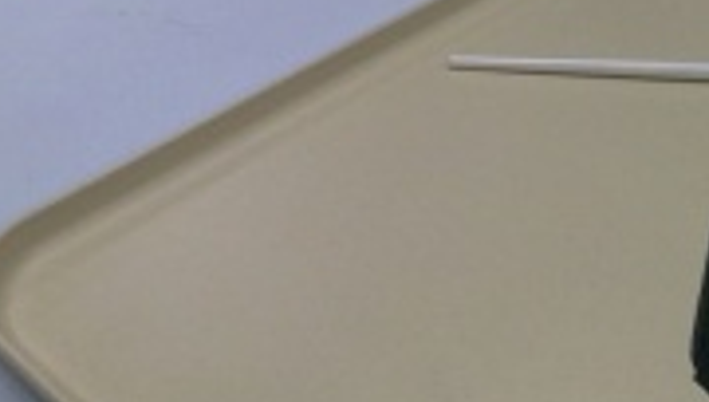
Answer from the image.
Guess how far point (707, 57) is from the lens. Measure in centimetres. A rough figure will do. 34 cm
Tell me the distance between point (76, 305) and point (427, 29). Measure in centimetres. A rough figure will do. 20 cm
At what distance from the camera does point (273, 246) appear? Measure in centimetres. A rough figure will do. 25 cm
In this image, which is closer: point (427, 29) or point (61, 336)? Point (61, 336)
